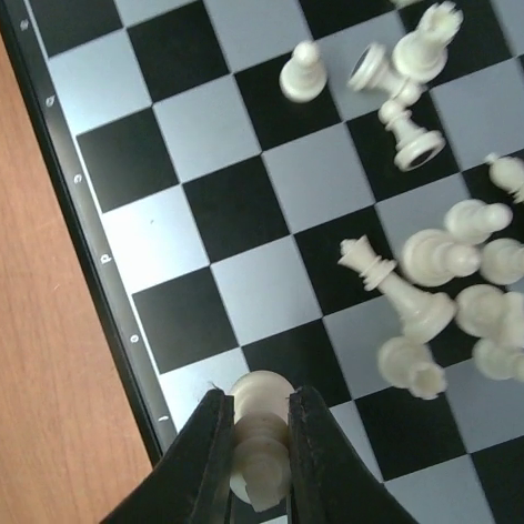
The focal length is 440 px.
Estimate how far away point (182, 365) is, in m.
0.159
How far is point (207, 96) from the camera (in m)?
0.160
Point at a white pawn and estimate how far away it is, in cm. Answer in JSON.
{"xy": [417, 143], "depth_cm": 14.0}
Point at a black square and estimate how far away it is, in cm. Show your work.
Location: (127, 158)
Endpoints: (112, 121), (141, 198)
Span in pixels = √((141 − 112)² + (198 − 121)²) = 82 px
True span ≈ 3.1 cm
Distance from the camera = focal length × true span ÷ span in pixels = 440 × 3.1 ÷ 82 = 16.6 cm
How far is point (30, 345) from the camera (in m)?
0.180
